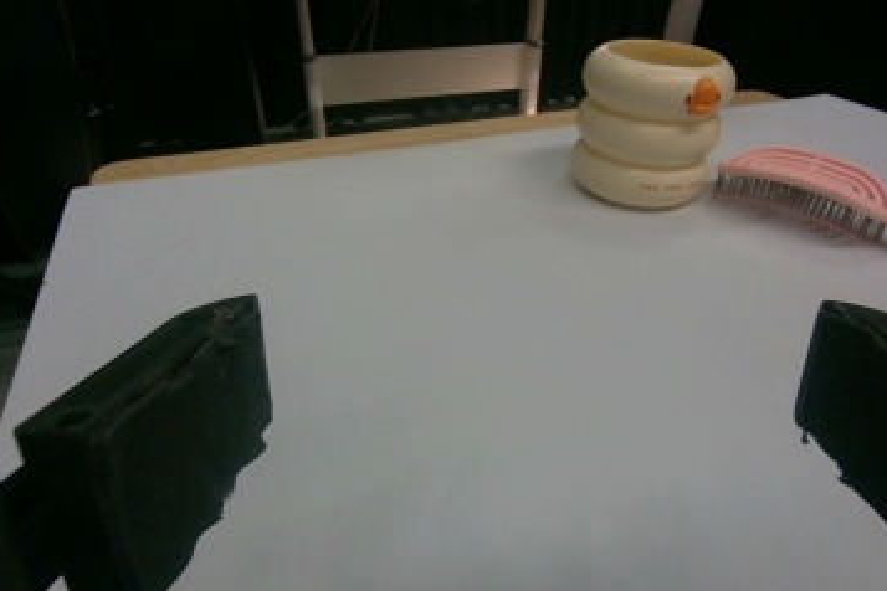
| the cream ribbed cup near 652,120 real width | 9.9 cm |
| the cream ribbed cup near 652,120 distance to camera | 35.5 cm |
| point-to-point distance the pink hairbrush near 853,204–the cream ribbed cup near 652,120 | 14.7 cm |
